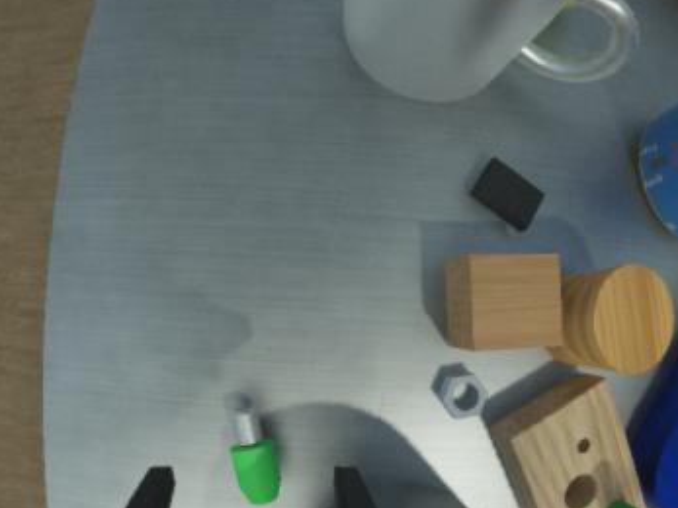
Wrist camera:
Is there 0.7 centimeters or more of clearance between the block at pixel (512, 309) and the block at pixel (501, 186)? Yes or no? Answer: yes
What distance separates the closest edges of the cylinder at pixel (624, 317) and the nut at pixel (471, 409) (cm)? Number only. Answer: 3.2
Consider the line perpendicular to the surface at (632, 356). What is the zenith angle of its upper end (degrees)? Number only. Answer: 0
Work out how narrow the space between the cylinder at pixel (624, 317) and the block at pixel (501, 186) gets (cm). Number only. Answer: 2.5
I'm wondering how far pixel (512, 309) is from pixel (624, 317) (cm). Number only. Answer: 4.0
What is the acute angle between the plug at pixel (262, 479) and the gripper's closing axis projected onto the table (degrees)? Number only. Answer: 79
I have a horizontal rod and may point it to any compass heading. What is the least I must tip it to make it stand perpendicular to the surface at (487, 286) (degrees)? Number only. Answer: 90
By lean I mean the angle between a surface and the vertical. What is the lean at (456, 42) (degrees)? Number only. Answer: 3
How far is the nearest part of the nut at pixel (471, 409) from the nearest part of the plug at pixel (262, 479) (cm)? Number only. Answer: 6.5
